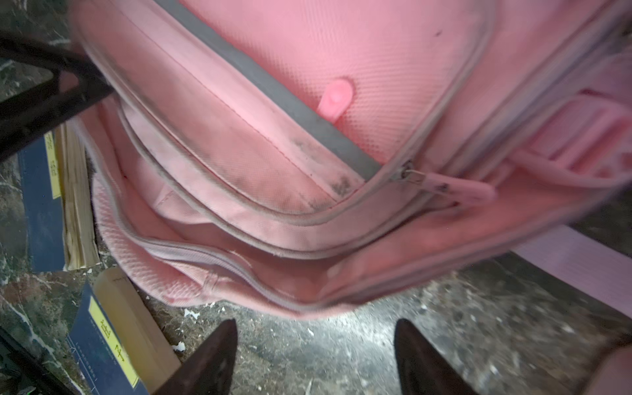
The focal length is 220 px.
If the image were flipped vertically, which would be further left, the yellow label at pixel (117, 349) or the pink strap at pixel (567, 254)? -> The yellow label
To make the pink strap at pixel (567, 254)'s bounding box enclose the yellow label at pixel (117, 349) as well, do you extend it on the right or left side? -> Left
A list sorted from nearest to farthest from the camera puts the pink strap at pixel (567, 254) before the yellow label at pixel (117, 349). Is that order correct or wrong? -> Correct
